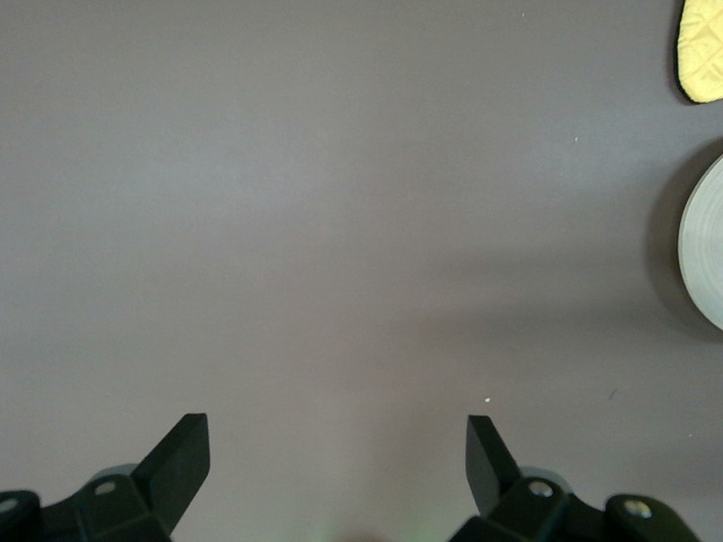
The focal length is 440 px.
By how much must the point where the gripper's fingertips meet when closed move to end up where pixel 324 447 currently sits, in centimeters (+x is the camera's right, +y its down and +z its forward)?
(-5.2, 20.2, 50.6)

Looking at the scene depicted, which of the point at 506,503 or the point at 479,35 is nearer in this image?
the point at 506,503

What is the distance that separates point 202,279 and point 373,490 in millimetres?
416

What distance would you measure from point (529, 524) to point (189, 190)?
0.621 m

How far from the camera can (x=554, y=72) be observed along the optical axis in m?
0.590

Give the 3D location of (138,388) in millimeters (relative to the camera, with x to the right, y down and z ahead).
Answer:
(-344, 172, 660)

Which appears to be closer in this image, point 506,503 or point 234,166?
point 506,503

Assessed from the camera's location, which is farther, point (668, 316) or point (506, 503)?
point (668, 316)

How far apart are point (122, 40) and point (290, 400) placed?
1.828ft

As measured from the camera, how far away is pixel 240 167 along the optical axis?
61.1 centimetres

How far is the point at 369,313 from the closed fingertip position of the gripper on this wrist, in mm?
475

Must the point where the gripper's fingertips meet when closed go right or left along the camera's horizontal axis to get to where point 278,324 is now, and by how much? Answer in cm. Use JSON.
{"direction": "left", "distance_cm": 11.7}

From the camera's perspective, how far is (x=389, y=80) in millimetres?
593

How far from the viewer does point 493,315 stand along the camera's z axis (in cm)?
63.7

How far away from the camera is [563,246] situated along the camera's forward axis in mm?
623

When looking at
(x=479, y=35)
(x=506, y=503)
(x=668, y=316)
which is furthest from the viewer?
(x=668, y=316)

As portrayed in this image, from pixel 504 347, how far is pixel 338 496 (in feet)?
1.138

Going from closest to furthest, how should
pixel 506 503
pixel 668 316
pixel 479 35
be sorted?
pixel 506 503 → pixel 479 35 → pixel 668 316

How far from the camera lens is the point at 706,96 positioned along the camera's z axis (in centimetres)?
57.7

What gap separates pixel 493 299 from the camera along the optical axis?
634mm

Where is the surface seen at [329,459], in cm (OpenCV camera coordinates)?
(-5.5, 28.3, 67.3)

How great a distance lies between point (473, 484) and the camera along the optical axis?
13.7 cm

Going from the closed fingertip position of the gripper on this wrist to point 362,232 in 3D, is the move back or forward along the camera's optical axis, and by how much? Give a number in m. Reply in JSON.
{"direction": "forward", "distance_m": 0.455}

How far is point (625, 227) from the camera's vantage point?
0.619 metres

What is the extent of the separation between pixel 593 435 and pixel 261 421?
507 mm

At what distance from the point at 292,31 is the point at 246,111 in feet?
0.402

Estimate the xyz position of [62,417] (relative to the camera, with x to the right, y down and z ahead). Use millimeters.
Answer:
(-466, 218, 669)
